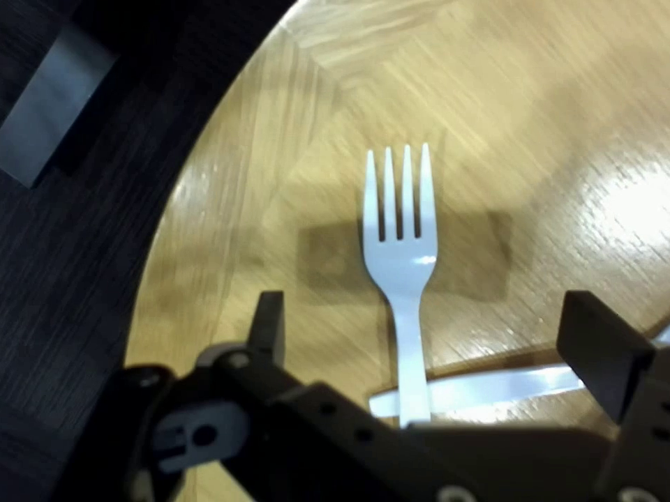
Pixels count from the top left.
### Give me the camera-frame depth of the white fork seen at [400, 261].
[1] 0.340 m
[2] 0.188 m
2

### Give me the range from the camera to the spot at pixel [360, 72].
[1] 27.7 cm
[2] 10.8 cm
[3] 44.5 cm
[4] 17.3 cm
4

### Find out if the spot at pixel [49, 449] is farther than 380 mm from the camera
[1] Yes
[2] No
1

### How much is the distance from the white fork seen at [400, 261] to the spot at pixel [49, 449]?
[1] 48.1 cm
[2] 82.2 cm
2

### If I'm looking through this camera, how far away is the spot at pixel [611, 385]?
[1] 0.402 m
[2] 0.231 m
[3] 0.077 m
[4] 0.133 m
4

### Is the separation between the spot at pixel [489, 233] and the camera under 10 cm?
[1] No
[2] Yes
1

